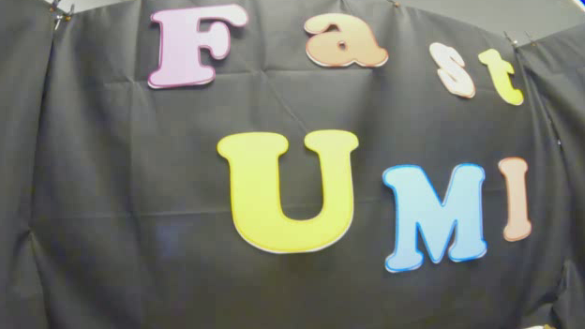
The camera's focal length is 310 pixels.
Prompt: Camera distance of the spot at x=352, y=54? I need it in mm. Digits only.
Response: 835

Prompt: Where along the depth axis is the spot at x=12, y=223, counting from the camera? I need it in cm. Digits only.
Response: 46.8

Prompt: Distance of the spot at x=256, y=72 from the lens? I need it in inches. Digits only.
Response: 30.5

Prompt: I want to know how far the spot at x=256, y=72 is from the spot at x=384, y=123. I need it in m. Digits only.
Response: 0.375

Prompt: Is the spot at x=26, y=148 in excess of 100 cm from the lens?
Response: No.

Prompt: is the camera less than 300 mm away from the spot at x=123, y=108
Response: No.

